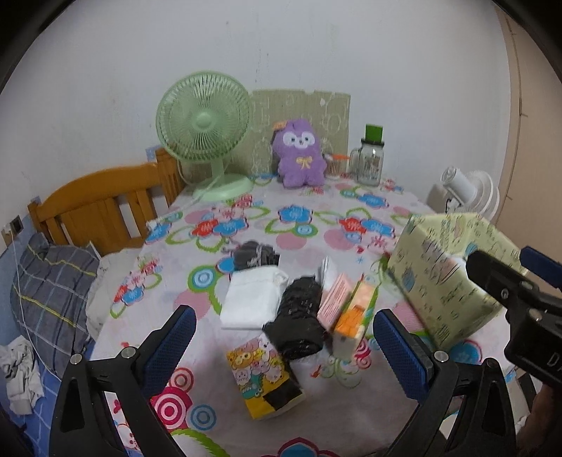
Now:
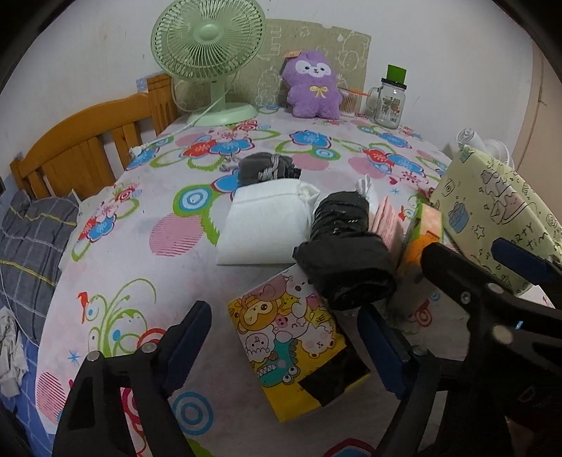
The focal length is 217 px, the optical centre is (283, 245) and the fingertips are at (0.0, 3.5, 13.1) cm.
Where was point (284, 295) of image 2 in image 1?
[257, 349]
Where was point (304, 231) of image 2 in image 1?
[274, 308]
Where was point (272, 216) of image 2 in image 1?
[255, 296]
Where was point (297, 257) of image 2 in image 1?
[264, 330]
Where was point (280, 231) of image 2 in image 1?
[259, 308]
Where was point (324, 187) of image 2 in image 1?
[298, 267]
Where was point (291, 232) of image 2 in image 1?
[266, 309]
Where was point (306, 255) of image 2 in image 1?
[268, 330]
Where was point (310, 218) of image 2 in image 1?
[281, 297]
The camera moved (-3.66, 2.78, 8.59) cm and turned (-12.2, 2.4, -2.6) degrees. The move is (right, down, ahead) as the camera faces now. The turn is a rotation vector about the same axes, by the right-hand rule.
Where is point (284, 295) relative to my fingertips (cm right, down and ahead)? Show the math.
Same point in image 1: (257, 349)
Lens distortion: too large to triangulate
Estimated depth ≈ 11.4 cm
Right of the camera = (x − centre x) × depth ÷ focal length = (284 − 283) × 11.4 ÷ 217 = 0.1 cm
Down from the camera = (y − centre y) × depth ÷ focal length = (295 − 245) × 11.4 ÷ 217 = 2.6 cm
From the fingertips = (right, down, depth) − fingertips = (0.1, 2.6, 11.4) − (0.0, 3.5, 13.1) = (0.1, -0.9, -1.7) cm
Would the fingertips close on that exact spot? maybe
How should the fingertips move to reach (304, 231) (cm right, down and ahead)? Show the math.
Same point in image 1: (274, 308)
Lens distortion: small
Corrected for the turn = (274, 308) rotated by (12.2, -2.4, 2.6) degrees = (264, 260)
Shift in x = 264 − 304 = -40 px
Pixels from centre = 264 − 283 = -19 px
Depth = (focal length × move right − pixels from centre × move ahead) ÷ shift = (217 × (-3.66) − (-19) × 8.59) ÷ (-40) = (-794.22 − (-163.21)) ÷ (-40) = -631.01 ÷ (-40) = 15.8 cm
Right of the camera = (x − centre x) × depth ÷ focal length = (304 − 283) × 15.8 ÷ 217 = 1.5 cm
Down from the camera = (y − centre y) × depth ÷ focal length = (231 − 245) × 15.8 ÷ 217 = -1.0 cm
From the fingertips = (right, down, depth) − fingertips = (1.5, -1.0, 15.8) − (0.0, 3.5, 13.1) = (1.5, -4.5, 2.7) cm
Would the fingertips close on that exact spot? no
